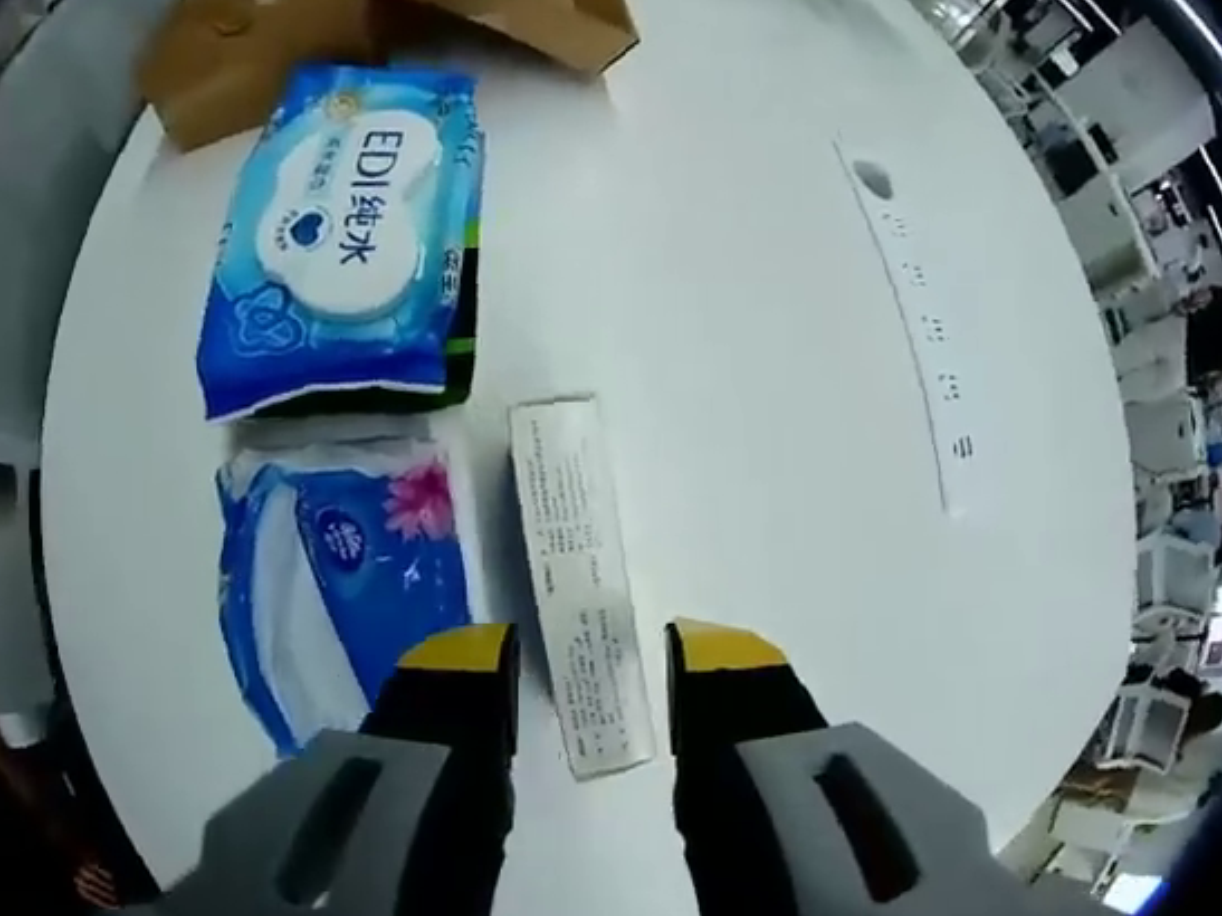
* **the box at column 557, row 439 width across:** 3 centimetres
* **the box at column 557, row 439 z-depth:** 13 centimetres
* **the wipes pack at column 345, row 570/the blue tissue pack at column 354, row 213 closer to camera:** The wipes pack
